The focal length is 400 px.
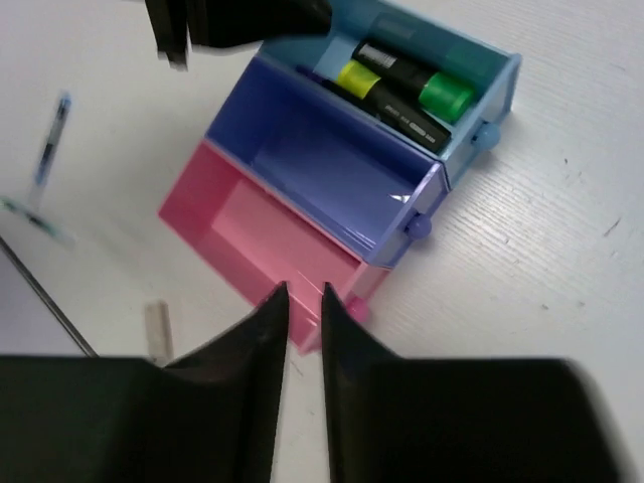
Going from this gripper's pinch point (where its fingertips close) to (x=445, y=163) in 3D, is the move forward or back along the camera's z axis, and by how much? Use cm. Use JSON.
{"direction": "forward", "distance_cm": 8.5}

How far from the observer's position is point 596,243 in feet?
0.86

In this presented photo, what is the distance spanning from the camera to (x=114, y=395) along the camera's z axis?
1.27 inches

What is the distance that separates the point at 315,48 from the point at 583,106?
0.21 metres

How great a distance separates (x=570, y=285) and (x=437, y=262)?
0.294 feet

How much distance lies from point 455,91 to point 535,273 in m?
0.14

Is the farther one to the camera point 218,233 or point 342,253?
point 218,233

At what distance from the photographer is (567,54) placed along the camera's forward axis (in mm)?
282

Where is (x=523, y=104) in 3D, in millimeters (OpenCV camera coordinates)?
(149, -106, 289)

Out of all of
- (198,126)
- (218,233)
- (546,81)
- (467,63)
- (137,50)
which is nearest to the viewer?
(467,63)

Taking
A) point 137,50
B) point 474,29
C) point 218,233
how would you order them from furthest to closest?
point 137,50
point 218,233
point 474,29

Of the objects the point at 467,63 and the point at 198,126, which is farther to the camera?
the point at 198,126

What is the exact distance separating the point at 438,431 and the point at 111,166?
0.49 metres

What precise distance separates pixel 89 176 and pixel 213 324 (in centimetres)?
24.2

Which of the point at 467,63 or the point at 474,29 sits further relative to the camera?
the point at 474,29

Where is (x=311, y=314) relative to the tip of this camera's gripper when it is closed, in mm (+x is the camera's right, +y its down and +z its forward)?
(-3, 39, 179)

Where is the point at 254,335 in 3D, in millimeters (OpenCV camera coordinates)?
(-16, 21, 94)

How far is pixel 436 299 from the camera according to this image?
298 millimetres

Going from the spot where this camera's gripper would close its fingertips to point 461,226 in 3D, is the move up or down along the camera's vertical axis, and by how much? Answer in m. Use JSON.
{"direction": "up", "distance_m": 0.032}

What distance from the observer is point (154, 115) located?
422 millimetres

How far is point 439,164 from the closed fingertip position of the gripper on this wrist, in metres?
0.13

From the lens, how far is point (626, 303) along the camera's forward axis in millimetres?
254

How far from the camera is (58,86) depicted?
48.7 cm

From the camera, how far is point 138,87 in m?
0.43

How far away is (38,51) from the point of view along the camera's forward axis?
1.669 ft

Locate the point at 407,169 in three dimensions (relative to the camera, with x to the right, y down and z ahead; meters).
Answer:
(0.065, -0.060, 0.302)

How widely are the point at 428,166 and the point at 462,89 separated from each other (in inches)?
3.30
